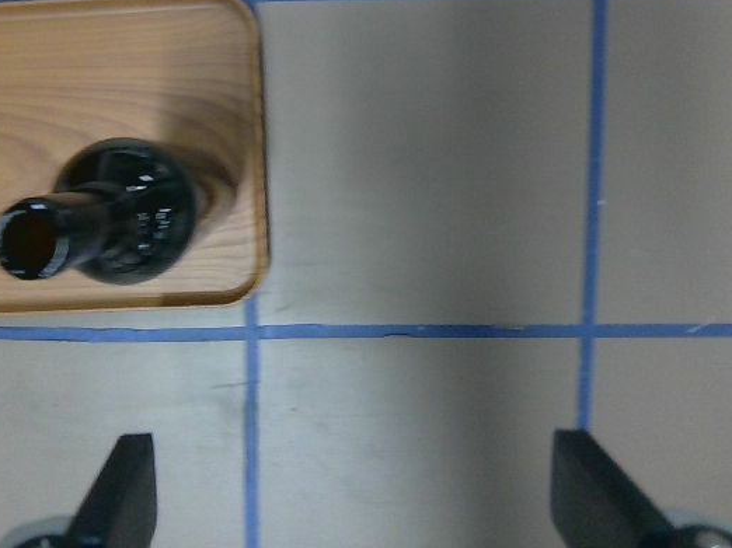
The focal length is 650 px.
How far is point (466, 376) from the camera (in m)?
0.473
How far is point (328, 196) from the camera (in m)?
0.467
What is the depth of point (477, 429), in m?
0.476
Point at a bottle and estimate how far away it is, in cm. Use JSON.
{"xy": [118, 219], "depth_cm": 27.6}
